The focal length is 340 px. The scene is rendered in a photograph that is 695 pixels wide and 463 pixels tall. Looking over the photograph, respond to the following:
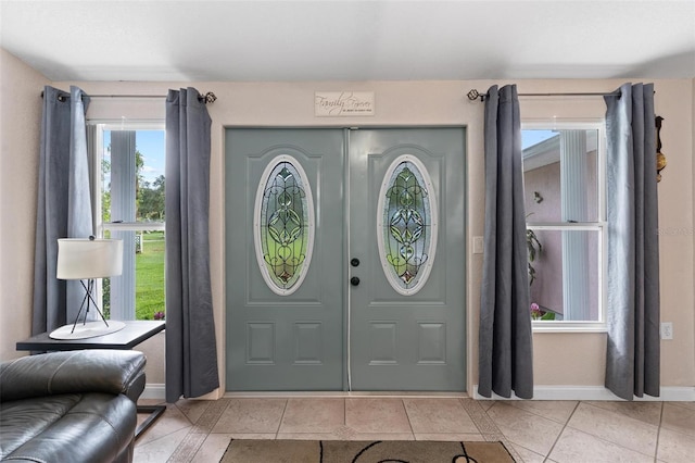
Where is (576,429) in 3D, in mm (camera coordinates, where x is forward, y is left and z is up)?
(2096, -1429, -1239)

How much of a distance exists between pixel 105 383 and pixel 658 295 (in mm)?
3343

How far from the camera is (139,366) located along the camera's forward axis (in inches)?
65.4

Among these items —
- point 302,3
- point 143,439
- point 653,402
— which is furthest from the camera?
point 653,402

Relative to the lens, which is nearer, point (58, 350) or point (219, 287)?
point (58, 350)

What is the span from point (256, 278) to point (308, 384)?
2.91 ft

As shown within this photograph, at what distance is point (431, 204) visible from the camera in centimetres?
253

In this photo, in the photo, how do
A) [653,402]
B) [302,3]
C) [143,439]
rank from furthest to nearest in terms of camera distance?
[653,402] → [143,439] → [302,3]

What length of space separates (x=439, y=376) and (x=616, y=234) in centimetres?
162

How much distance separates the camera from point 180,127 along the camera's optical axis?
2.33 metres

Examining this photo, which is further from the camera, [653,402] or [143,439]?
[653,402]

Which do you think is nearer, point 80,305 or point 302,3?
point 302,3

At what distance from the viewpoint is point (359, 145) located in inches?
100

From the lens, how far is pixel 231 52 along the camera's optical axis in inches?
83.4

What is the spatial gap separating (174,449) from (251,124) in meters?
2.14

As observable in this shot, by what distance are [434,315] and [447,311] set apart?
10cm

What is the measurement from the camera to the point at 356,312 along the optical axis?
8.33 ft

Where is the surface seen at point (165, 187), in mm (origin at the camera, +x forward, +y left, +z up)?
(2340, 1270, 307)

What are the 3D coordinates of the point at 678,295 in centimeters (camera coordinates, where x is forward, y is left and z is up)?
(246, -242, -47)

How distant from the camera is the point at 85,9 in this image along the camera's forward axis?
5.72ft

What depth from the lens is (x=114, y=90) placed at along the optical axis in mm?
2502

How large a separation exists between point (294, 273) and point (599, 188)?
2.41m

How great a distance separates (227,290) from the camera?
2527 mm
